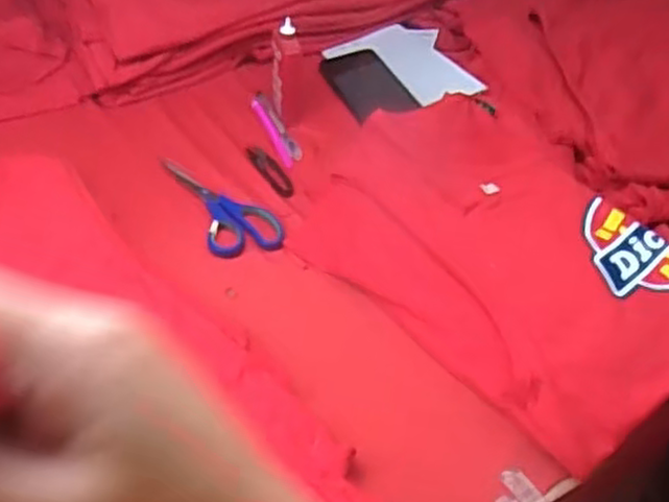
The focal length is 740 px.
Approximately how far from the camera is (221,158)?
0.856 metres

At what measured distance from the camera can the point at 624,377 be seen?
0.609 m

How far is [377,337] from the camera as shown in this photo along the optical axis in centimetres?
67.3

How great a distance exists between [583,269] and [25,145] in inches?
23.34

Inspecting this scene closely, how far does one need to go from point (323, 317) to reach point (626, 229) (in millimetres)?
316

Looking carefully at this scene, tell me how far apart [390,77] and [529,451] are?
22.50 inches

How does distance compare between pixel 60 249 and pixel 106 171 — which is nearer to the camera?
pixel 60 249

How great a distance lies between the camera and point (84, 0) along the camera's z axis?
89.0 cm

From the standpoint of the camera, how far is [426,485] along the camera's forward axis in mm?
549

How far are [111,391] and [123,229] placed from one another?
2.014 ft

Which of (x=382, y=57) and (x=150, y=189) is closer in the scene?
(x=150, y=189)

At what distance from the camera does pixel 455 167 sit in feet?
2.508

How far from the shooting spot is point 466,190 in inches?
29.62

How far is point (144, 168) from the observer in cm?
81.2

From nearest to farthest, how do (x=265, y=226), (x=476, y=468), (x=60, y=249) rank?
1. (x=476, y=468)
2. (x=60, y=249)
3. (x=265, y=226)

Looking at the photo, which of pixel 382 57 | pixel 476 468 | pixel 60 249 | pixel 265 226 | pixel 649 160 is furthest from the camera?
pixel 382 57

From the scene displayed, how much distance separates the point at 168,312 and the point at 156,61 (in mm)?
412

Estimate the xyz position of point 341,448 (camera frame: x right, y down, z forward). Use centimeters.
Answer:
(0.4, 15.3, 55.8)

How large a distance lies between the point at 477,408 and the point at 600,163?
35.4 cm

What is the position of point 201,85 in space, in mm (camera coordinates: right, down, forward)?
(-173, -209, 968)

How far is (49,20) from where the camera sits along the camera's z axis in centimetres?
97.7

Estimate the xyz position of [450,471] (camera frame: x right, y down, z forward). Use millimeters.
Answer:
(89, 173, 570)

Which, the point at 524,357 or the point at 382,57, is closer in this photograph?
the point at 524,357
